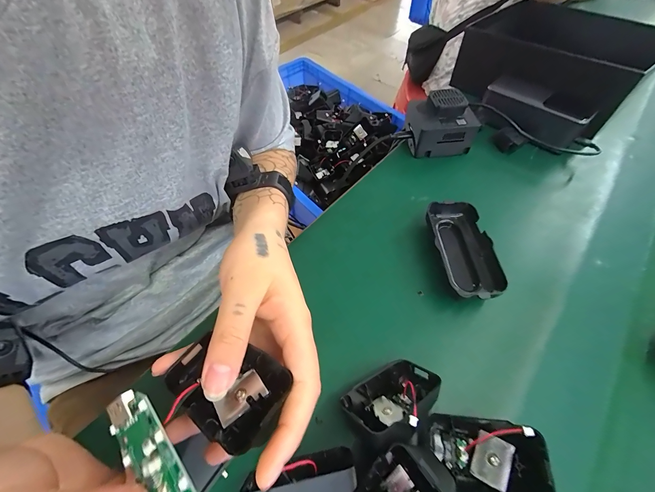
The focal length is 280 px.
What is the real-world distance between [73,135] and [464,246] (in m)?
0.328

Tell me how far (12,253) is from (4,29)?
0.124 metres

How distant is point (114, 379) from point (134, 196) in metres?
0.211

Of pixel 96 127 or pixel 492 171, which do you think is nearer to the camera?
pixel 96 127

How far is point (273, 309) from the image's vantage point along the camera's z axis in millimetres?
172

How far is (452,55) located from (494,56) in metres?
0.449

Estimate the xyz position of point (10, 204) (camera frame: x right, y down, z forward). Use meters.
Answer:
(-0.174, -0.023, 0.154)

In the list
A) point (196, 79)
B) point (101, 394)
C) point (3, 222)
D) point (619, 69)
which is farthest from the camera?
point (619, 69)

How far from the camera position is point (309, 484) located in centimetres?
16.2

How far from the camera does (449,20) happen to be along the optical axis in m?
0.748

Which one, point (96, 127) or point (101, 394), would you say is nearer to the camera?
point (96, 127)

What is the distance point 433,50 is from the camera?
2.722 ft

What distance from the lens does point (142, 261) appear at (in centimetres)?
28.4

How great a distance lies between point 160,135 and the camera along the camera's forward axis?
0.193 metres

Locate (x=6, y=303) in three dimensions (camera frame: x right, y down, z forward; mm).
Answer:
(-221, 40, 194)

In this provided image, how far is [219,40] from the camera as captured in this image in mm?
183

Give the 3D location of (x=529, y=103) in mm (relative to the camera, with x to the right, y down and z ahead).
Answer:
(274, -193, 381)

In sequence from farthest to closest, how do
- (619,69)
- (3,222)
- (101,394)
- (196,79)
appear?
(619,69) > (101,394) > (196,79) > (3,222)

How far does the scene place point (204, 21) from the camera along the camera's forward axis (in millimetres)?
175

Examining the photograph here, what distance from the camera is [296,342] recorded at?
0.160 meters

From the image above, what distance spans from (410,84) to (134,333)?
1.027 m

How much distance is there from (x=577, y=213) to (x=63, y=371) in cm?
58.2

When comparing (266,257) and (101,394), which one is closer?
(266,257)
